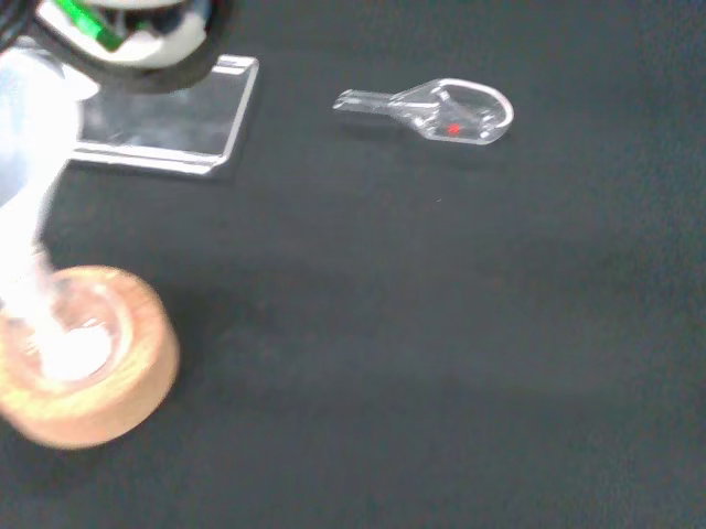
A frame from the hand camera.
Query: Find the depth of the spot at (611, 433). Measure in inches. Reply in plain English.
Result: From the viewpoint of this photo, the spot at (611, 433) is 12.0 in away.
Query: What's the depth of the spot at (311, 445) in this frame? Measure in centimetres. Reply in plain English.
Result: The estimated depth of the spot at (311, 445) from the camera is 29.9 cm.
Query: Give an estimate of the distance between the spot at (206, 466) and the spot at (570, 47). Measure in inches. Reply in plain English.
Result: Taking depth into account, the spot at (206, 466) and the spot at (570, 47) are 14.2 in apart.
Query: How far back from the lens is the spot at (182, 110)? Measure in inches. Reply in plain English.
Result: In this image, the depth of the spot at (182, 110) is roughly 16.6 in.
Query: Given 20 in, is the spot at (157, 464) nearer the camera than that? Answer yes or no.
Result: yes
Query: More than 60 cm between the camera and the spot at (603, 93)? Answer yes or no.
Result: no
